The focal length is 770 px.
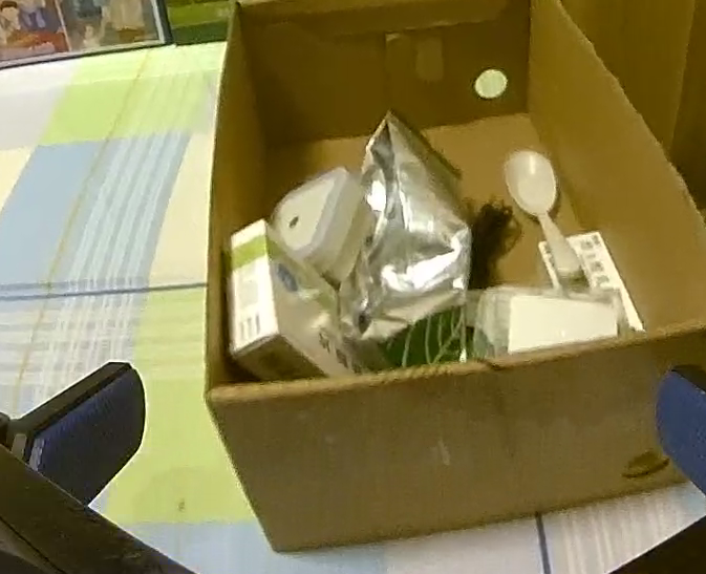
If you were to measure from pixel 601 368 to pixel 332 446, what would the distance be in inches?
4.24

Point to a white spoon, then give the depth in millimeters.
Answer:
(533, 185), 524 millimeters

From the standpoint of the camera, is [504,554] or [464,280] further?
[464,280]

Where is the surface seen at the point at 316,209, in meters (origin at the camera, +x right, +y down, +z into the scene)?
(-0.019, -0.041, 0.413)

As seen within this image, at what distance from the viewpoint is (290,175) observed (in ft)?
1.880

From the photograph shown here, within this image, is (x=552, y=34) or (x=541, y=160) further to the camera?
(x=541, y=160)

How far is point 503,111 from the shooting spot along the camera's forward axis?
0.594m

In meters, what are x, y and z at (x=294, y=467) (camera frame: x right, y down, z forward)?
(-0.024, 0.074, 0.316)

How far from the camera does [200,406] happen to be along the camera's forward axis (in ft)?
1.456

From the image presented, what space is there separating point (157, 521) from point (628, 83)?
81.4 cm

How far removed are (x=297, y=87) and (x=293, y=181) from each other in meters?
0.069

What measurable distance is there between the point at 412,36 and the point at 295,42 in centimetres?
8.4

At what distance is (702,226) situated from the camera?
31.3 centimetres

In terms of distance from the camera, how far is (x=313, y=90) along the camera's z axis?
564mm

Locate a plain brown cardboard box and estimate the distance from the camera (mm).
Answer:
(456, 444), 312 mm

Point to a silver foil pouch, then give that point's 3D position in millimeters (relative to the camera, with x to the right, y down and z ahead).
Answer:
(408, 239), at (30, -25, 418)

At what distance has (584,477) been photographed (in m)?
0.347

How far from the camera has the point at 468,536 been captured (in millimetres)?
368

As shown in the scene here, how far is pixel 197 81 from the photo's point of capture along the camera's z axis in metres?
0.684

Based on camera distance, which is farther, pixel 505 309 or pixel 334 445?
pixel 505 309
